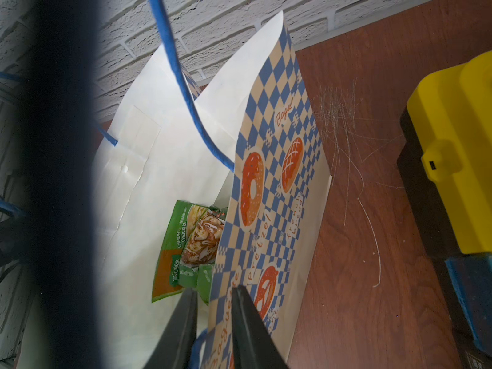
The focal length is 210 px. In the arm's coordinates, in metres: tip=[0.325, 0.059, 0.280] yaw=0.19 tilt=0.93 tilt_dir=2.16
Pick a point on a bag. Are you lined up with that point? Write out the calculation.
Bag: at (186, 243)
Where the gripper would land if it went straight down: (282, 282)
Gap right in the image: about -0.134 m
Gap up in the image: about 0.042 m
Image right, in the arm's axes = (cos(yaw), sin(yaw)) = (cos(0.19), sin(0.19)) = (0.982, 0.189)
Image up, in the arm's axes = (-sin(yaw), cos(yaw)) = (-0.189, 0.982)
Move = gap right * image right + gap up * image up = -0.134 * (0.982, 0.189) + 0.042 * (-0.189, 0.982) = (-0.140, 0.016) m
New position = tip + move = (0.325, 0.059) + (-0.140, 0.016) = (0.185, 0.075) m
Length of the move = sqrt((-0.140)^2 + 0.016^2) = 0.141 m
Lined up (within 0.02 m)? 0.141 >= 0.02, so no
